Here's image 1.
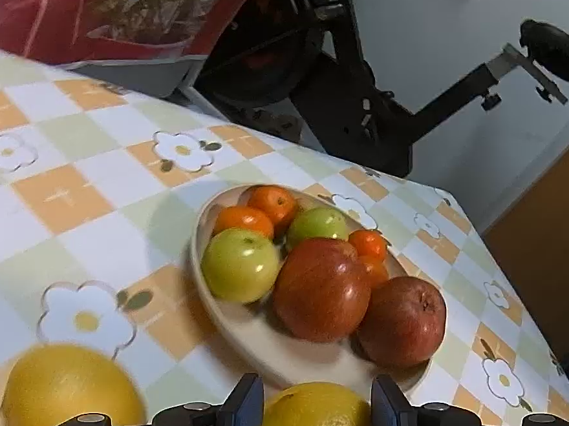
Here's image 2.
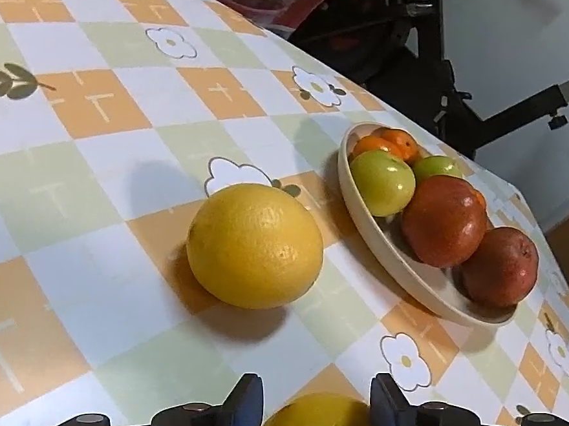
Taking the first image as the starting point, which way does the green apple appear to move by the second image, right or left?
right
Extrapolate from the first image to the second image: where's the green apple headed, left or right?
right
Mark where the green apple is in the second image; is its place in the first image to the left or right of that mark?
left
